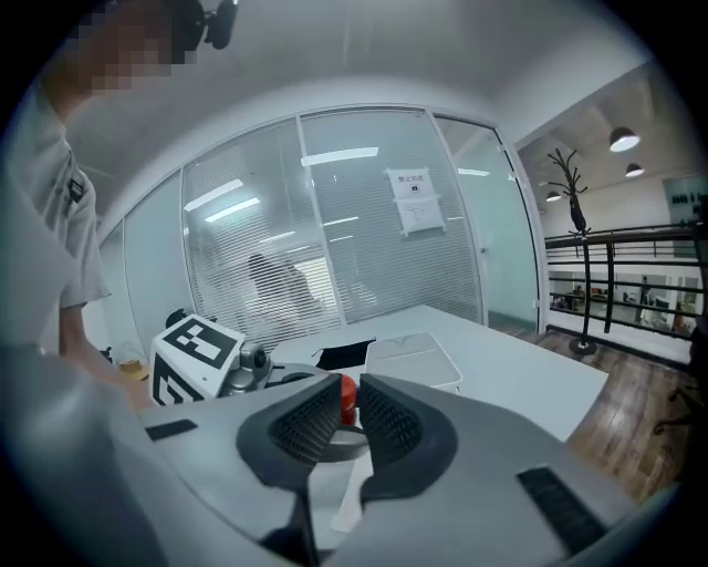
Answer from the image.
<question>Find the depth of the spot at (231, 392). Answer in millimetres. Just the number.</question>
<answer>103</answer>
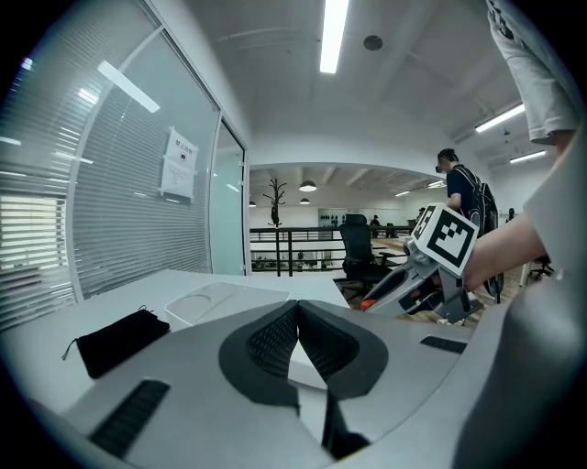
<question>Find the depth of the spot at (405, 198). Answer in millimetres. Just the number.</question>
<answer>3876</answer>
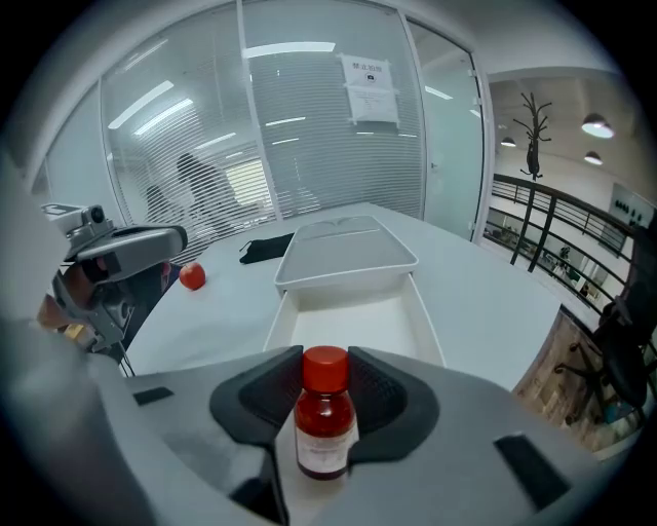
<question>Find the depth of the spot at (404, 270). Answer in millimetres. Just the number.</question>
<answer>179</answer>
